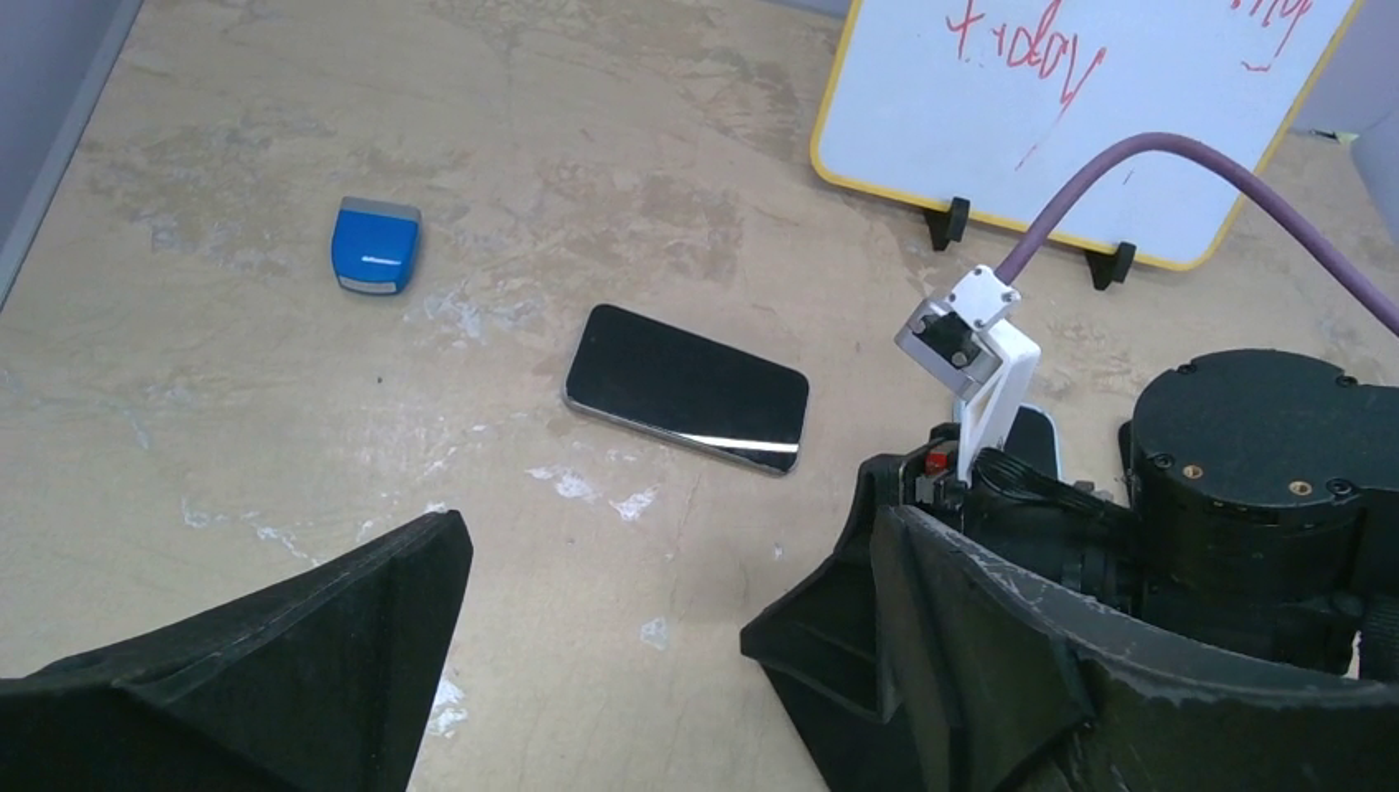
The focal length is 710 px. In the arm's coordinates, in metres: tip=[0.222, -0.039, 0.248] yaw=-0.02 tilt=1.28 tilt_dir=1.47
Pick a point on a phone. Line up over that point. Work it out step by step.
Phone: pixel (657, 378)
Spot straight below the gripper: (571, 648)
Offset right in the picture ≈ 0.037 m
Offset up in the picture ≈ 0.153 m
Picture right, in the arm's axes = (cos(yaw), sin(yaw)) = (cos(-0.02), sin(-0.02)) = (1.000, -0.020)
Picture up, in the arm's axes = (-sin(yaw), cos(yaw)) = (0.020, 1.000)
Move = offset right × picture right + offset up × picture up = 0.037 × (1.000, -0.020) + 0.153 × (0.020, 1.000) = (0.040, 0.152) m
Goal = tip + move = (0.222, -0.039) + (0.040, 0.152) = (0.262, 0.113) m
Length of the move = √(0.040² + 0.152²) = 0.157 m
Already lined up (within 0.02 m)? 0.157 ≥ 0.02, so no
